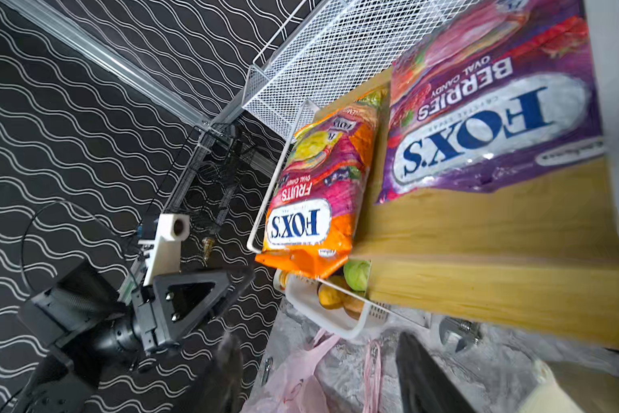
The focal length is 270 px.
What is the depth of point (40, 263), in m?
0.551
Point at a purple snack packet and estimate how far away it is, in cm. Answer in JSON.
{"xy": [495, 111], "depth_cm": 13.1}
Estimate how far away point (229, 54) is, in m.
0.563
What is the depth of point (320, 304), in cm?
59.1
